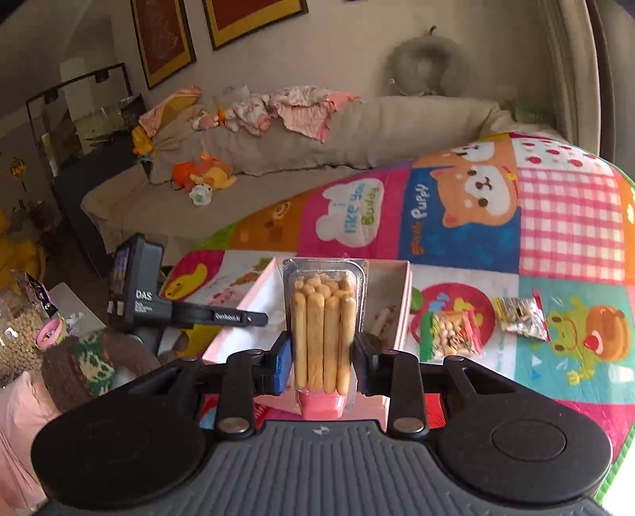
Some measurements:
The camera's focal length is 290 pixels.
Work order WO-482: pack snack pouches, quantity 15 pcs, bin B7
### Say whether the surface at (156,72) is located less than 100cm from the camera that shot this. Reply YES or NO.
NO

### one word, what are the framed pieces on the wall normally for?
Decoration

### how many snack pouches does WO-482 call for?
WO-482 calls for 15 pcs.

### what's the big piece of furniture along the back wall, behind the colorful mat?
It's a beige sofa.

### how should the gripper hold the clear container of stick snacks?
Squeeze its sides gently and keep it upright so the plastic doesn't crush and the sticks don't break.

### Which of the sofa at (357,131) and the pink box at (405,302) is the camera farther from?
The sofa, by depth.

